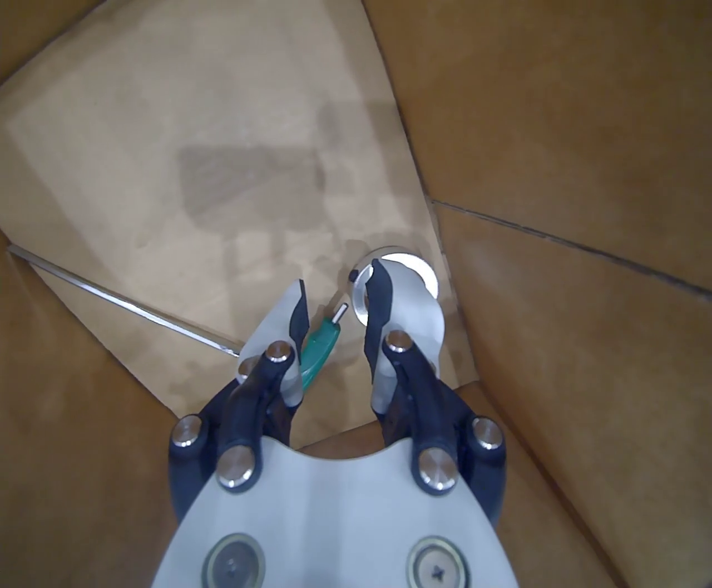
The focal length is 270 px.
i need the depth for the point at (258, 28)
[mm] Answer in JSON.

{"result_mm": 110}

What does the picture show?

A two-fingered gripper reaches into a brown cardboard box holding a thin metal rod, a green object with a metal tip and a shiny silver ring-shaped object.

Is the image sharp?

No, it looks somewhat soft and slightly blurry, with faint shadows.

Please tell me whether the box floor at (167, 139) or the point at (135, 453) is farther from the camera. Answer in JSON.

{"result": "point at (135, 453)"}

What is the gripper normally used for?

It is used for grasping and picking up objects.

